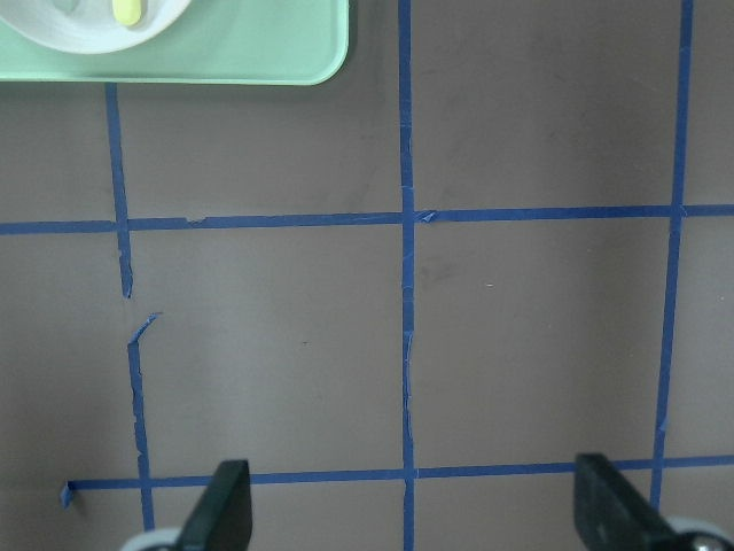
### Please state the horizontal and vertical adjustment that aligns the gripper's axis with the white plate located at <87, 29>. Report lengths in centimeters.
Jog 24.0 cm left and 22.7 cm up.

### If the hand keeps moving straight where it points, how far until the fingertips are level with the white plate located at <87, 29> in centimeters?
About 28.6 cm.

